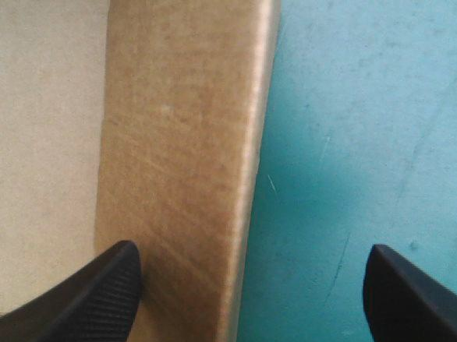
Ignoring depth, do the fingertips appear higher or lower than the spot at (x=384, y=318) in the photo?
Higher.
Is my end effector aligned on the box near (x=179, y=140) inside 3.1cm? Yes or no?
No.
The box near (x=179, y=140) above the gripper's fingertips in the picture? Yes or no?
Yes.
